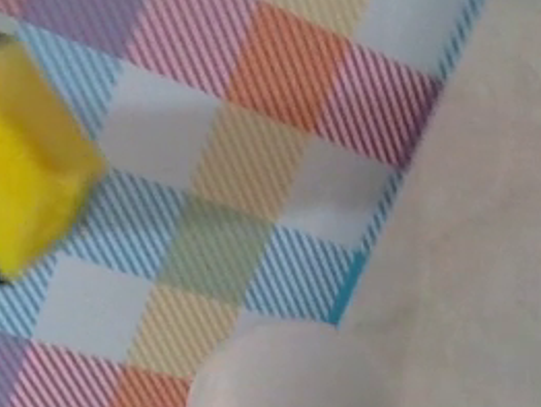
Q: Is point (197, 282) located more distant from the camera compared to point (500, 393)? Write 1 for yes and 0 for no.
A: 1
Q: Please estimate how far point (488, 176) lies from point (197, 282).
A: That's roughly 29.5 cm.
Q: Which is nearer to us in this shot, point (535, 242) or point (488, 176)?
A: That's point (535, 242).
